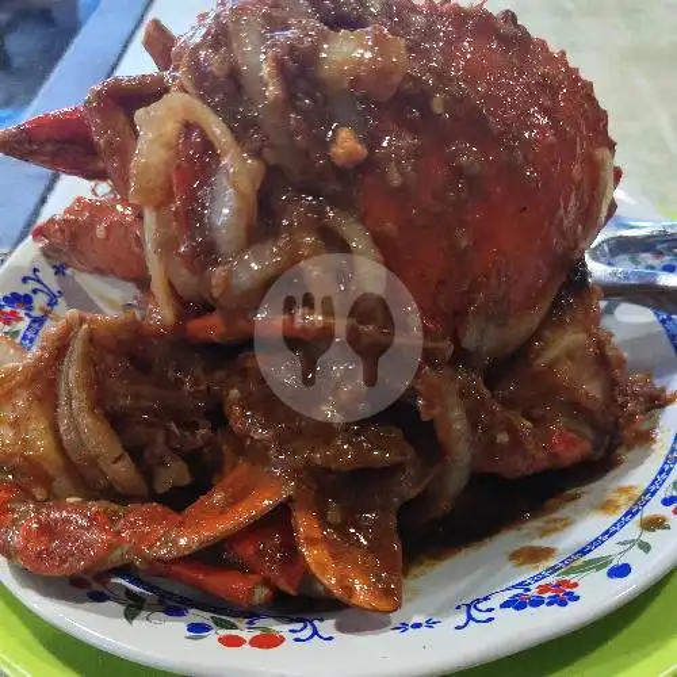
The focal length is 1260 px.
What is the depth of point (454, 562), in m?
0.366
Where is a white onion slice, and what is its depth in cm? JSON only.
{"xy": [159, 270], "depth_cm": 35.9}
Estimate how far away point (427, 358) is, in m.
0.352
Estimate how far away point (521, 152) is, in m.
0.364
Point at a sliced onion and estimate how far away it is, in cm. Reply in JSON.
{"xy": [167, 155], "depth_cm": 34.3}
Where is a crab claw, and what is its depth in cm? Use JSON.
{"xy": [351, 543], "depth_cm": 34.4}
